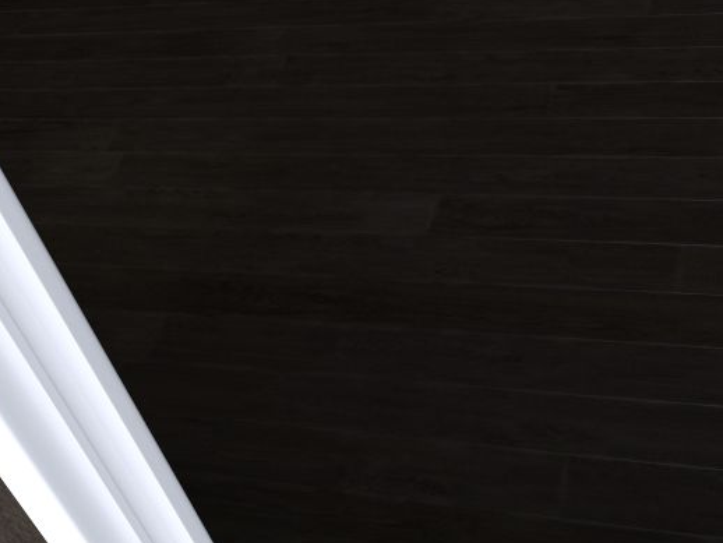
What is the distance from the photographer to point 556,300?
215cm

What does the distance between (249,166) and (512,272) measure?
661mm

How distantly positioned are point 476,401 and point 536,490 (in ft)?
0.63

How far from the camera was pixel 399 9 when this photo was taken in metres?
2.84

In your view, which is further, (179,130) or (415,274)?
(179,130)

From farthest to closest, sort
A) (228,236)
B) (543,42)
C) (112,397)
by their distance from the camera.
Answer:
(543,42) > (228,236) > (112,397)

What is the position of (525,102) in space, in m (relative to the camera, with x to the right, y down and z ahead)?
(0.34, -0.34, 2.52)

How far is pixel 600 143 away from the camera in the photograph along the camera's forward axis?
7.83ft

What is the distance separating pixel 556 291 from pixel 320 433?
472 millimetres

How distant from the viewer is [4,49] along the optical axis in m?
3.13

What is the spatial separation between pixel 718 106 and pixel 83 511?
226 centimetres

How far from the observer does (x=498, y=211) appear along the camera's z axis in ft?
7.63

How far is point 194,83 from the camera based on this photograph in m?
2.84

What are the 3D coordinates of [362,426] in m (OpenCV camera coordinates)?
(0.00, 0.25, 2.07)

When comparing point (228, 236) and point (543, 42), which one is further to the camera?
point (543, 42)

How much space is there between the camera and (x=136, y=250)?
2490mm

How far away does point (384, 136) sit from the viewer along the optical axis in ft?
8.37

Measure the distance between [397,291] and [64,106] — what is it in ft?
3.56

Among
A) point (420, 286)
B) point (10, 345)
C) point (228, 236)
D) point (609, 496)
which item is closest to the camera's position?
point (10, 345)

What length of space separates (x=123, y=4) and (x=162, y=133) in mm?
587

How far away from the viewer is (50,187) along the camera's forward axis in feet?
8.84

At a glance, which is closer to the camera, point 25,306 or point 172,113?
point 25,306

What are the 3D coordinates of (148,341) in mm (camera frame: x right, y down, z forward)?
(-394, 128, 2315)
